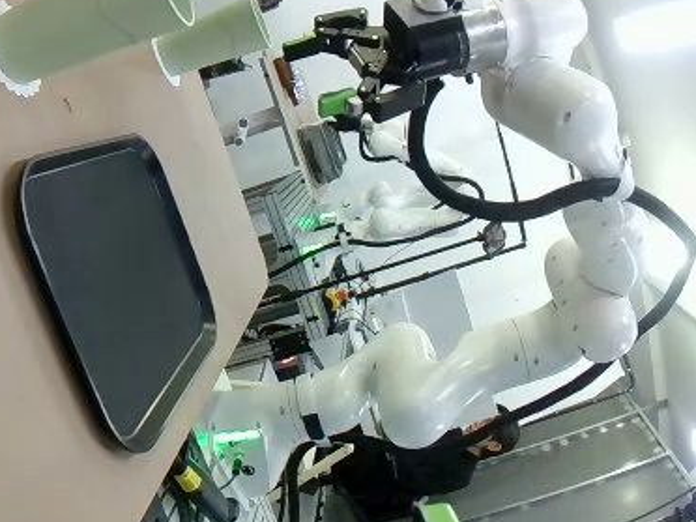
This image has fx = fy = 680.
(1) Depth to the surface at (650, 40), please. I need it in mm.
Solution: 3109
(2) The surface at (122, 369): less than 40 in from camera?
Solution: yes
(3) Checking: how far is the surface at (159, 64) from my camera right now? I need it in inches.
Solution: 38.6
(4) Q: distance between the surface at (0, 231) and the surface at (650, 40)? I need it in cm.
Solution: 340.4
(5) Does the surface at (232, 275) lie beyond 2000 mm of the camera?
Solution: no
